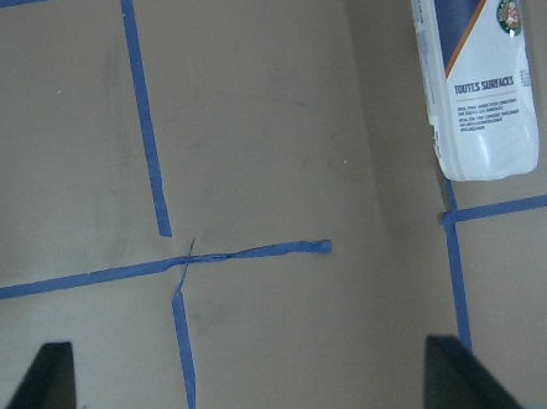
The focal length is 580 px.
**Say how the jaws should travel, in their own frame, to arrive at the can @ x=467, y=32. (in centimeters) Don't use digits.**
Right: eighteen centimetres, up: eleven centimetres, forward: twenty-seven centimetres.

